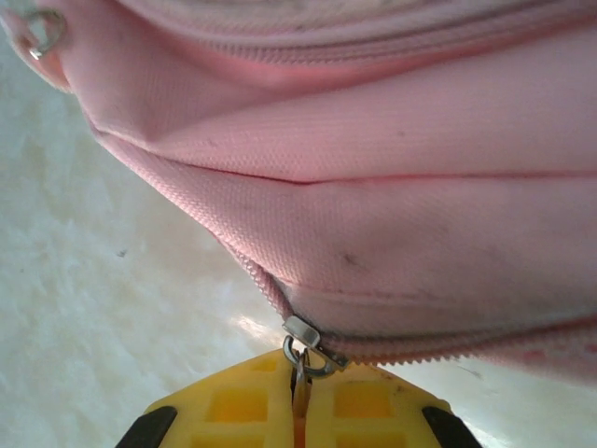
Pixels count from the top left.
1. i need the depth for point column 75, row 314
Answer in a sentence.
It's about 22.0 cm away.
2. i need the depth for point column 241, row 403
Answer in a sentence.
It's about 7.1 cm away.
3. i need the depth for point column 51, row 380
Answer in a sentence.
It's about 23.0 cm away.
